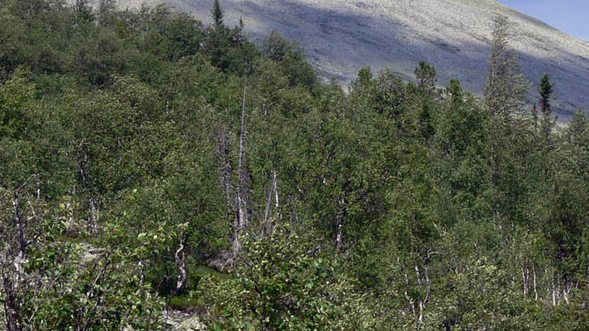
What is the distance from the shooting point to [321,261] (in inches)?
508

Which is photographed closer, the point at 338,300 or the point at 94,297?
the point at 94,297

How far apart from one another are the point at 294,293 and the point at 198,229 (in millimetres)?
67213

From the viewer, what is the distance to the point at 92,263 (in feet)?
41.7

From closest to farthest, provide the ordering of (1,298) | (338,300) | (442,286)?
(1,298) → (338,300) → (442,286)

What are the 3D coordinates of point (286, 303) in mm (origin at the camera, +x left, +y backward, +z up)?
(117, -12906, -2181)

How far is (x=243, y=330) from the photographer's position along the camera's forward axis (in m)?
12.1

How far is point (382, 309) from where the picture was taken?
209 ft

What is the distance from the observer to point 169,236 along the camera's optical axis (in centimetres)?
1286

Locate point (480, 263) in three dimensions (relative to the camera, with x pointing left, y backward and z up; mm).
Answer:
(-15369, -66702, -8137)

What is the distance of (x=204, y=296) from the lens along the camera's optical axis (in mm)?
39050

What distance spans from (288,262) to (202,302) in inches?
1005

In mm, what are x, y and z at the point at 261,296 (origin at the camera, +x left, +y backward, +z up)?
(509, -12910, -2061)

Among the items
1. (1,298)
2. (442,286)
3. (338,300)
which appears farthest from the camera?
(442,286)

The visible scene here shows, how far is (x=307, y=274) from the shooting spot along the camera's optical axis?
509 inches

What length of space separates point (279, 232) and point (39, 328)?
6906mm

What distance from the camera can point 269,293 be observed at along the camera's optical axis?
42.1ft

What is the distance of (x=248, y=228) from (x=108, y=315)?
196 feet

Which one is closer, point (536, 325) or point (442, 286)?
point (536, 325)

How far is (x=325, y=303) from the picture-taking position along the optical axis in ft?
42.5

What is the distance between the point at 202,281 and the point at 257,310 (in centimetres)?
3270

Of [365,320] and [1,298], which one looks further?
[365,320]

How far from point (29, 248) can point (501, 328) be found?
5076 centimetres
